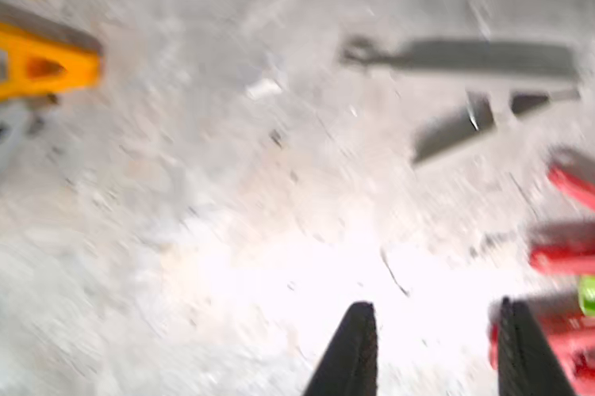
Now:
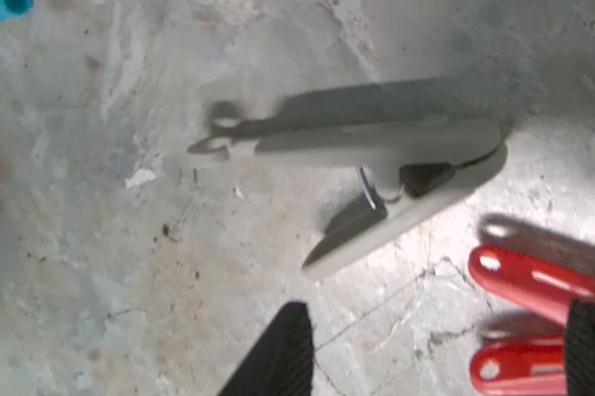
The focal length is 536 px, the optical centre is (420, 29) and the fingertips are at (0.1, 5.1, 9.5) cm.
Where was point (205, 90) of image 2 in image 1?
[345, 24]
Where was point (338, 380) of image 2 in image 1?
[402, 275]
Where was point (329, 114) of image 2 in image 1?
[446, 56]
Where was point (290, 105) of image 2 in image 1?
[416, 45]
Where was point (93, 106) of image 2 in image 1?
[236, 23]
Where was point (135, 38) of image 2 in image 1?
out of view
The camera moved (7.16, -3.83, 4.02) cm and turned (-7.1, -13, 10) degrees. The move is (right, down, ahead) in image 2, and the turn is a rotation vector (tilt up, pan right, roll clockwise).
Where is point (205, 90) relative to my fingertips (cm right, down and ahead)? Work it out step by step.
Same point in image 1: (345, 24)
Lens distortion: small
With the camera's turn undone = (345, 24) rotated by (7.1, 13, -10) degrees = (461, -40)
Disparity in x = 461 - 205 = 256 px
Pixels from centre = 461 - 420 = 41 px
Depth = (focal length * move right - pixels from centre * move ahead) / disparity = (536 * 7.16 - 41 * 4.02) / 256 = (3837.76 - 164.82) / 256 = 3672.94 / 256 = 14.3 cm
Right of the camera = (x - centre x) * depth / focal length = (205 - 420) * 14.3 / 536 = -5.7 cm
Down from the camera = (y - centre y) * depth / focal length = (90 - 29) * 14.3 / 536 = 1.6 cm
Offset = (right, down, depth) - fingertips = (-5.7, 1.6, 14.3) - (0.1, 5.1, 9.5) = (-5.8, -3.5, 4.8) cm
Would the fingertips close on that exact spot? no
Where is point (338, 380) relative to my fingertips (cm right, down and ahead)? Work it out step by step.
Same point in image 1: (402, 275)
Lens distortion: small
With the camera's turn undone = (402, 275) rotated by (7.1, 13, -10) degrees = (559, 193)
Disparity in x = 559 - 338 = 221 px
Pixels from centre = 559 - 420 = 139 px
Depth = (focal length * move right - pixels from centre * move ahead) / disparity = (536 * 7.16 - 139 * 4.02) / 221 = (3837.76 - 558.78) / 221 = 3278.98 / 221 = 14.8 cm
Right of the camera ~ -2.3 cm
Down from the camera ~ 9.1 cm
Offset = (right, down, depth) - fingertips = (-2.3, 9.1, 14.8) - (0.1, 5.1, 9.5) = (-2.4, 4.0, 5.3) cm
Would the fingertips close on that exact spot? no
